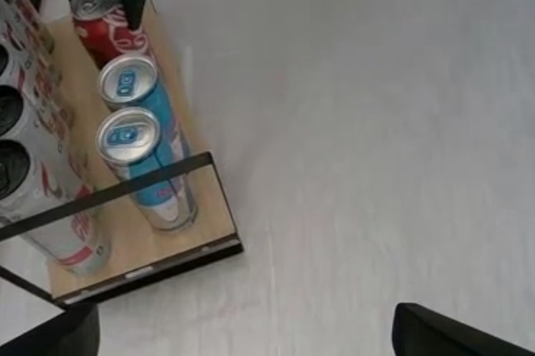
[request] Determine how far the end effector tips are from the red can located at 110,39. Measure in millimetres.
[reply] Estimated at 428 millimetres.
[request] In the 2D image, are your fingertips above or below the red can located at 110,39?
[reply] The fingertips appear below the red can located at 110,39 in the 2D image.
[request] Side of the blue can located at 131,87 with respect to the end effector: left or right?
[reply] Left, I think.
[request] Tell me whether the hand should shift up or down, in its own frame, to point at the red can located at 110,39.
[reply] To aim directly at the red can located at 110,39, the end effector must shift, in its own frame, up.
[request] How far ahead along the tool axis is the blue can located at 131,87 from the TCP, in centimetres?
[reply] Approximately 31 centimetres.
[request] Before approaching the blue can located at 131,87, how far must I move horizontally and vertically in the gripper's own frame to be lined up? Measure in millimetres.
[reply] You'd move 66 millimetres to the left and 43 millimetres up.
